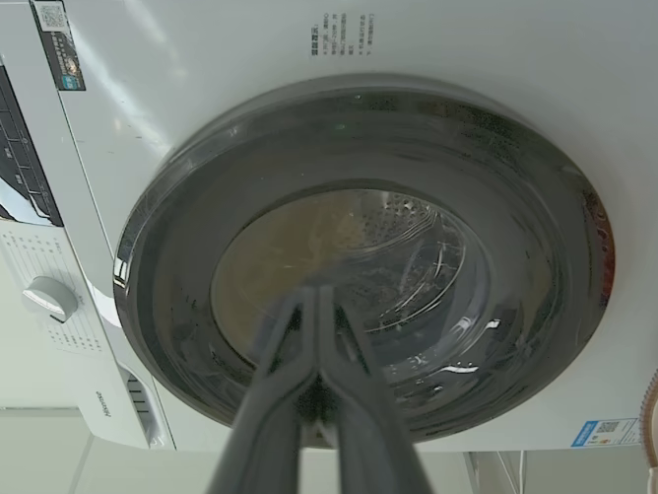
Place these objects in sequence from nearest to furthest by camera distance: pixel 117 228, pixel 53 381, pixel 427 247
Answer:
pixel 117 228 → pixel 427 247 → pixel 53 381

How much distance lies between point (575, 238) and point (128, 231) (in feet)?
1.27

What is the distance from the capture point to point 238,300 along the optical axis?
533 mm

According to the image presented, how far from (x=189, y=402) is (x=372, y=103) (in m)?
0.41

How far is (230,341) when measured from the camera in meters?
0.56

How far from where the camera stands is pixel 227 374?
0.57m

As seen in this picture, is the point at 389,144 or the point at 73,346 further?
the point at 73,346

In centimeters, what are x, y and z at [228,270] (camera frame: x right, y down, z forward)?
(-10.5, 2.4, 49.5)

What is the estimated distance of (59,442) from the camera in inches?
54.94

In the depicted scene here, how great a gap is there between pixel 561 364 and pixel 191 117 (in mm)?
460

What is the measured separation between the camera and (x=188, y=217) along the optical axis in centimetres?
41.0

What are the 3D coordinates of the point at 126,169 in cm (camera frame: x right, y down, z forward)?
(-18.0, -6.9, 42.6)

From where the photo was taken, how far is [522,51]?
0.38 metres

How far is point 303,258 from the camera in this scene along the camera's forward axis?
53.3cm

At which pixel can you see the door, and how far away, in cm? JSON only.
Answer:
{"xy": [552, 249], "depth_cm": 44.2}

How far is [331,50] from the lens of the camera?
0.38 m

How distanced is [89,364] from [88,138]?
1.049ft

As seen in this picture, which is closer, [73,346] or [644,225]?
[644,225]
